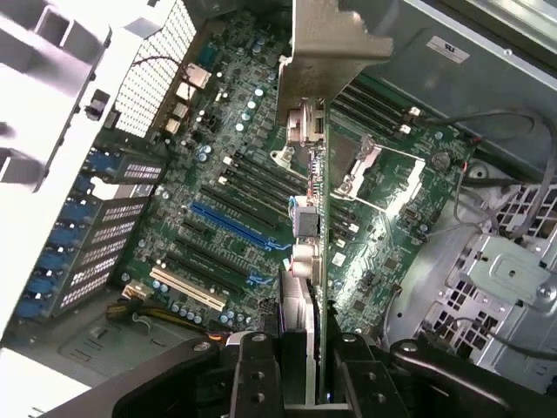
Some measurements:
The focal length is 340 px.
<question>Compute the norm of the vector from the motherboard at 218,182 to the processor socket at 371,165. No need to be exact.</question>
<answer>16 cm.</answer>
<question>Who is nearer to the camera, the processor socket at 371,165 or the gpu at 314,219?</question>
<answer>The gpu.</answer>
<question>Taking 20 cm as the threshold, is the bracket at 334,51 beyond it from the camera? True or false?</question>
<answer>False.</answer>
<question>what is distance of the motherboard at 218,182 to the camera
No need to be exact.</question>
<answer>37 cm.</answer>
